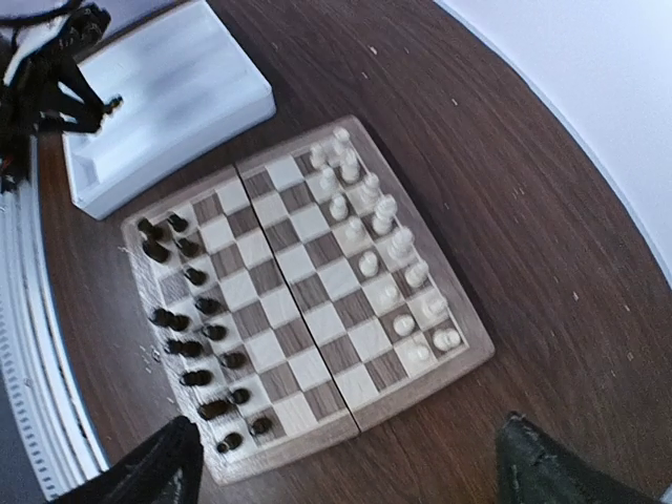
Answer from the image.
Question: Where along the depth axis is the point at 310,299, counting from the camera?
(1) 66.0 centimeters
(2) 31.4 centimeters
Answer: (2)

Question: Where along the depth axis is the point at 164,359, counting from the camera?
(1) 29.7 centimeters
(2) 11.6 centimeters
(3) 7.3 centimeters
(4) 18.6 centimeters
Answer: (1)

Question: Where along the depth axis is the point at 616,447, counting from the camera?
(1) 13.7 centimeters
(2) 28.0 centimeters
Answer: (2)

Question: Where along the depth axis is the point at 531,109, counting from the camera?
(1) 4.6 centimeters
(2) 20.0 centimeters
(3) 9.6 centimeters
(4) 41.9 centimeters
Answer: (4)

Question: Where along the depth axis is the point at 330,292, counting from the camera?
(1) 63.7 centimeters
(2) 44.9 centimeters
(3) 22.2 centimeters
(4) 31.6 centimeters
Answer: (4)

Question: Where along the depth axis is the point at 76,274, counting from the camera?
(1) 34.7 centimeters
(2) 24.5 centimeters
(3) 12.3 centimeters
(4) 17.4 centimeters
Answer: (1)

